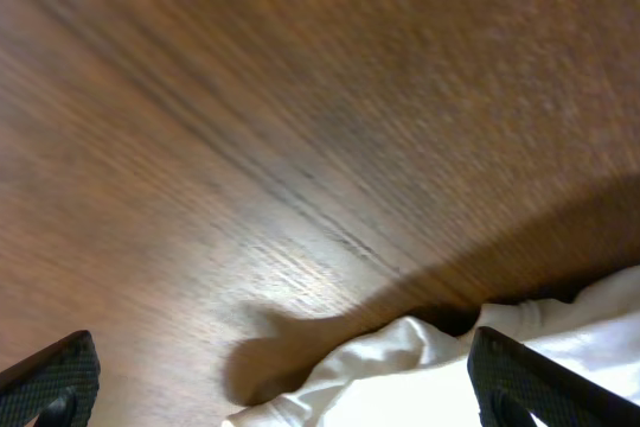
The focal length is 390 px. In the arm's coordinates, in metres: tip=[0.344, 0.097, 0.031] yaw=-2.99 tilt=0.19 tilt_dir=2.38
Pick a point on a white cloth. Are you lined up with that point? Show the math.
White cloth: pixel (389, 381)
Where the gripper would land: (270, 242)
Gap right in the picture: about 0.044 m
Gap up in the picture: about -0.056 m
Picture right, in the arm's axes = (cos(yaw), sin(yaw)) = (cos(-2.99), sin(-2.99)) = (-0.989, -0.151)
Picture up, in the arm's axes = (-sin(yaw), cos(yaw)) = (0.151, -0.989)
Move = gap right * picture right + gap up * picture up = 0.044 * (-0.989, -0.151) + (-0.056) * (0.151, -0.989) = (-0.052, 0.049) m
Goal = tip + move = (0.344, 0.097) + (-0.052, 0.049) = (0.292, 0.146) m
Distance to move = sqrt((-0.052)^2 + 0.049^2) = 0.071 m
Lined up (within 0.02 m)? 0.071 >= 0.02, so no
